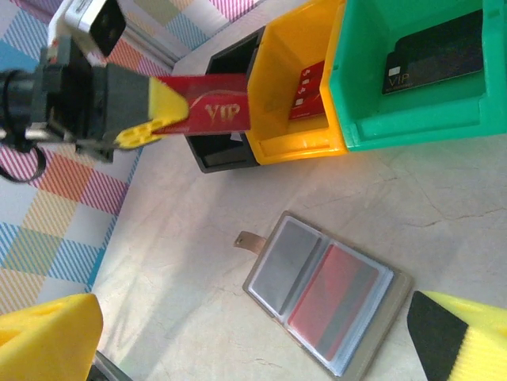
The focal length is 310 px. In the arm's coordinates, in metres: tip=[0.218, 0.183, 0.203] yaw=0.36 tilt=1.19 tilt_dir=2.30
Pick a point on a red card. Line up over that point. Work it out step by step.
Red card: pixel (215, 112)
Spot straight below the gripper: (441, 357)
Error right in the picture ≈ -0.081 m
Error up in the picture ≈ 0.181 m
Picture right, in the arm's axes = (cos(yaw), sin(yaw)) = (cos(0.36), sin(0.36)) = (0.936, 0.352)
Picture up, in the arm's axes = (-sin(yaw), cos(yaw)) = (-0.352, 0.936)
Move = error right × picture right + error up × picture up = -0.081 × (0.936, 0.352) + 0.181 × (-0.352, 0.936) = (-0.140, 0.141) m
Target = tip + move = (0.218, 0.183) + (-0.140, 0.141) = (0.078, 0.324) m
Distance to move = √((-0.140)² + 0.141²) = 0.199 m
Lined up before the move (within 0.02 m)? 0.199 ≥ 0.02, so no
